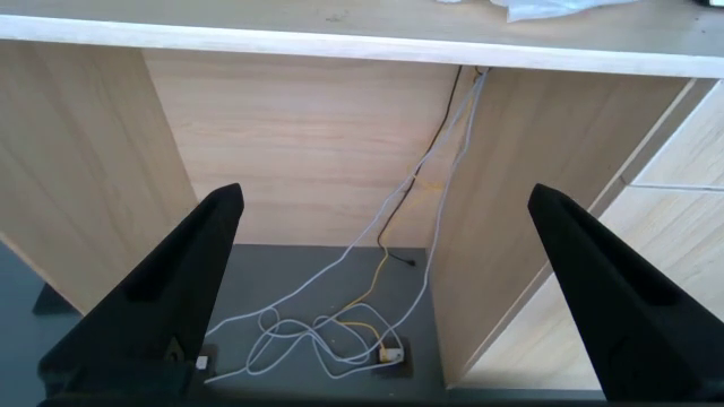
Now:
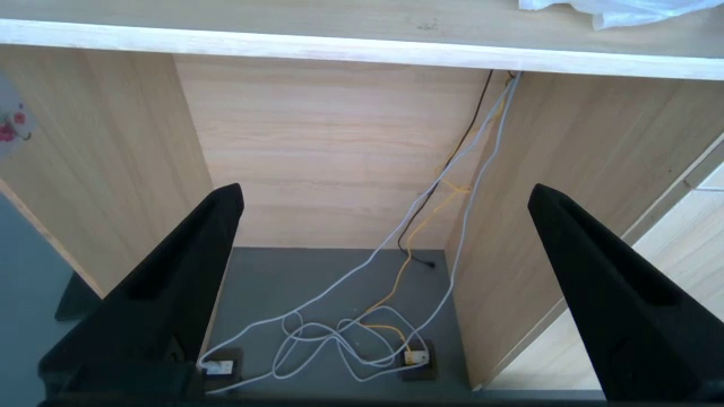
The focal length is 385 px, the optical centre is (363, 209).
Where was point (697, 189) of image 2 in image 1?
[631, 185]
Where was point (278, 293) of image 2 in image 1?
[257, 289]
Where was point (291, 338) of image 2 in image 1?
[266, 334]
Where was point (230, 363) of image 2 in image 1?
[204, 358]
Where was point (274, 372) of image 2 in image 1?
[247, 368]
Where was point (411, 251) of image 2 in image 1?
[387, 249]
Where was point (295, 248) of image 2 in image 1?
[276, 245]
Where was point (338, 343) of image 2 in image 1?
[313, 339]
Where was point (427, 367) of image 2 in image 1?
[401, 365]
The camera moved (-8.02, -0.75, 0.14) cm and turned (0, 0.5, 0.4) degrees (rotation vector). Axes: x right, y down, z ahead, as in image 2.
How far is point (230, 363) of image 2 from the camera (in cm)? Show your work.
Match in image 1: (204, 358)
Lens distortion: small
With the camera's turn undone = (204, 358) rotated by (0, -0.5, -0.4) degrees = (201, 360)
Shift in x = 201 - 230 = -29 px
Pixels from centre = 201 - 363 = -162 px
Depth = (focal length · move right - pixels from centre · move ahead) / shift = (385 · (-8.02) - (-162) · 0.14) / (-29) = (-3087.7 - (-22.68)) / (-29) = -3065.02 / (-29) = 105.7 cm
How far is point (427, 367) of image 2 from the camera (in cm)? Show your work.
Match in image 1: (401, 365)
Lens distortion: small
With the camera's turn undone = (401, 365) rotated by (0, -0.5, -0.4) degrees = (399, 365)
Shift in x = 399 - 427 = -28 px
Pixels from centre = 399 - 363 = 36 px
Depth = (focal length · move right - pixels from centre · move ahead) / shift = (385 · (-8.02) - 36 · 0.14) / (-28) = (-3087.7 - 5.04) / (-28) = -3092.74 / (-28) = 110.5 cm
